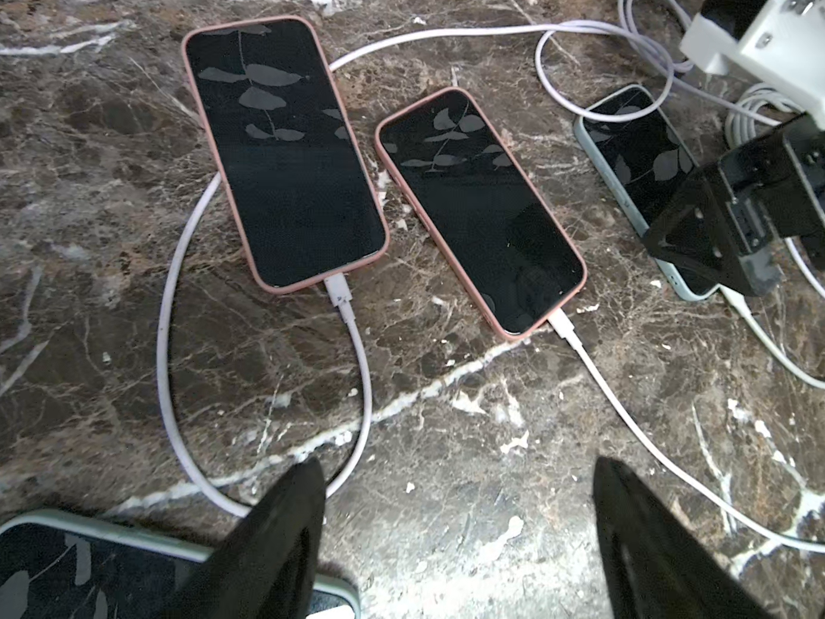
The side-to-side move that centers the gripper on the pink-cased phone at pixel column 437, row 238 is 1.1 cm left.
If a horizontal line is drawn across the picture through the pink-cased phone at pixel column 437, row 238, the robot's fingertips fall below it.
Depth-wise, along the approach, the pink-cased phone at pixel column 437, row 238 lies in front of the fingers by 15.5 cm.
